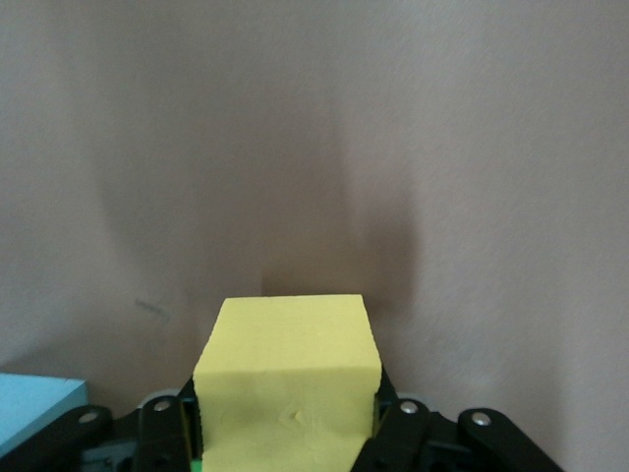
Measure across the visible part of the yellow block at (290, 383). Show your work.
Real size ≈ 5.7 cm
Opposite edges: (195, 383), (378, 383)
Size in pixels = 378 − 195 = 183 px
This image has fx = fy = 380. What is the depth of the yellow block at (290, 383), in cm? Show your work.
Distance = focal length × real size / size in pixels = 380 × 5.7 / 183 = 11.8 cm
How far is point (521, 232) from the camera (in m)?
0.16
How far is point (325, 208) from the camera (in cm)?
17.3
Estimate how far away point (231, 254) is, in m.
0.18
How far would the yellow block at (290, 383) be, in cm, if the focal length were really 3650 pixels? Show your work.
Distance = focal length × real size / size in pixels = 3650 × 5.7 / 183 = 113.7 cm
